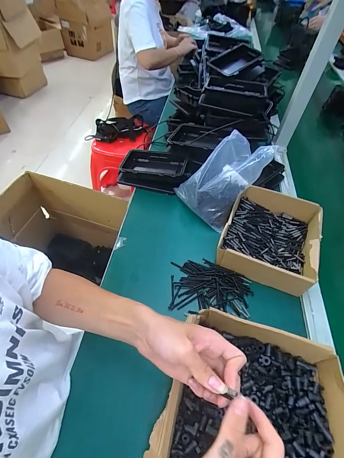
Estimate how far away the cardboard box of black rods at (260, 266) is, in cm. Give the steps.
Edges: (220, 235), (319, 268)
Actual size ≈ 22.9 cm
Size in pixels = sqrt((319 - 220)^2 + (268 - 235)^2) = 104 px
Focal length ≈ 250 px
Distance from the camera = focal length * actual size / size in pixels = 250 * 22.9 / 104 = 55.0 cm
